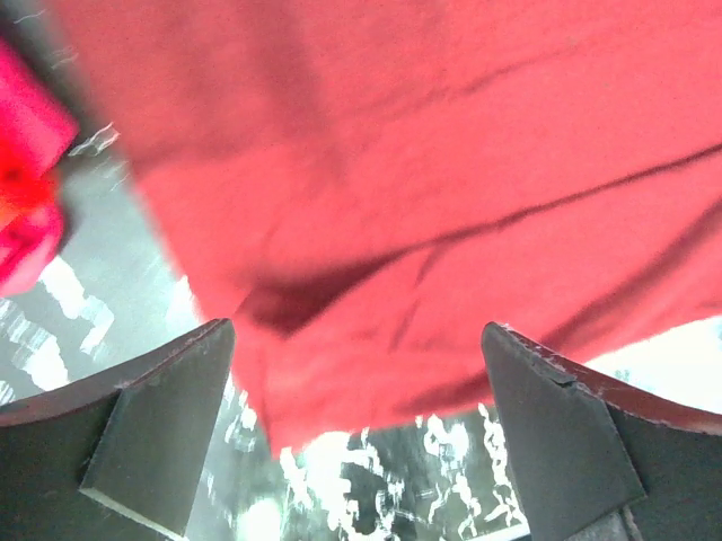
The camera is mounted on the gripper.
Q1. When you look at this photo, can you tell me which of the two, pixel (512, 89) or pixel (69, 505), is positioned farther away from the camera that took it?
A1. Pixel (512, 89)

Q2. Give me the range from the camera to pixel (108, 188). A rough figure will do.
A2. 22 cm

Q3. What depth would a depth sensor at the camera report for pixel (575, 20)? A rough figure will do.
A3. 22 cm

